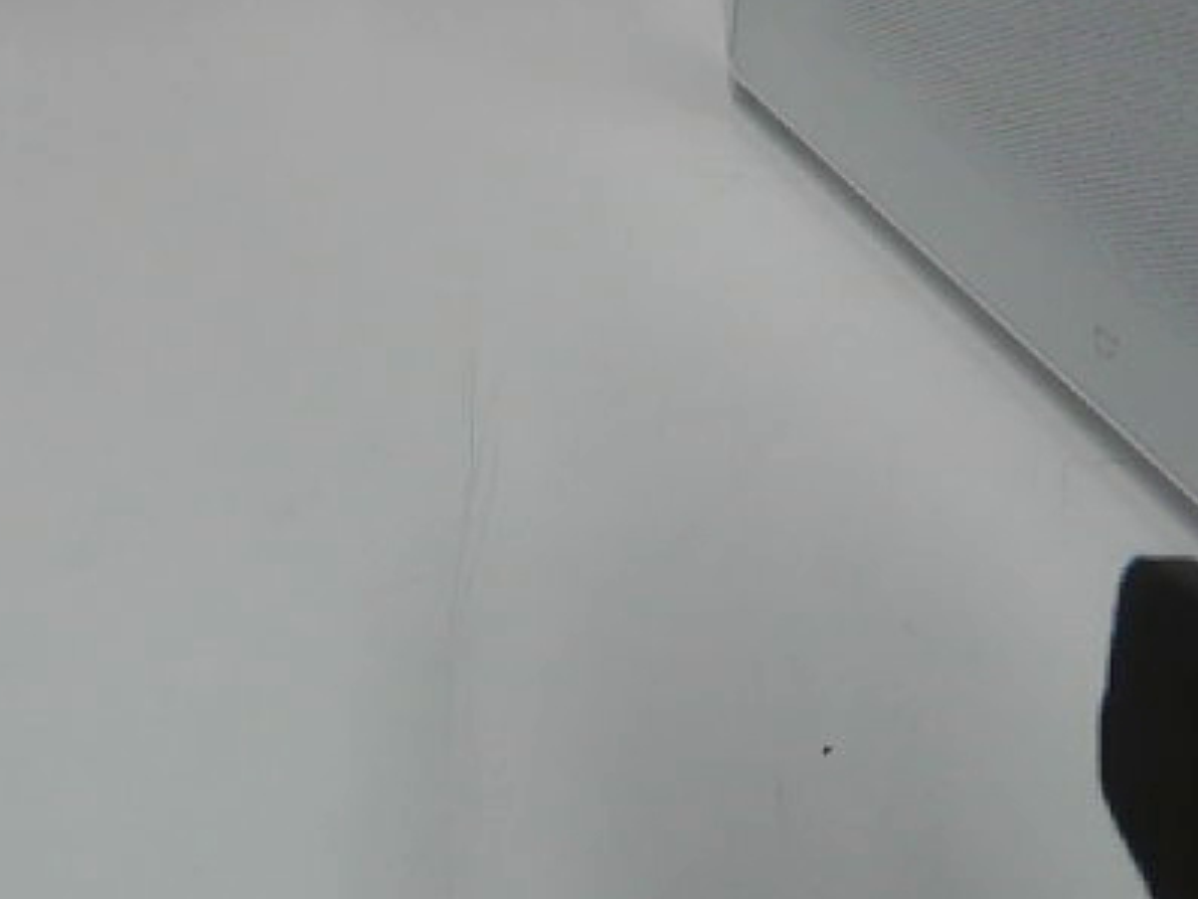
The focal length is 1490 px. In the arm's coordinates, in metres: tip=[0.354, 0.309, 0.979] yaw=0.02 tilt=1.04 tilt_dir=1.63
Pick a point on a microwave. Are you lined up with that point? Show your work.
Microwave: at (1136, 64)
Spot straight below the gripper: below the picture
Error right in the picture ~ 0.145 m
Error up in the picture ~ 0.229 m
Picture right, in the arm's axes = (cos(yaw), sin(yaw)) = (cos(0.02), sin(0.02)) = (1.000, 0.020)
Picture up, in the arm's axes = (-sin(yaw), cos(yaw)) = (-0.020, 1.000)
Move = error right * picture right + error up * picture up = 0.145 * (1.000, 0.020) + 0.229 * (-0.020, 1.000) = (0.140, 0.232) m
Goal = tip + move = (0.354, 0.309) + (0.140, 0.232) = (0.494, 0.541) m
Distance to move = sqrt(0.140**2 + 0.232**2) = 0.271 m
Lined up (within 0.02 m)? 0.271 >= 0.02, so no
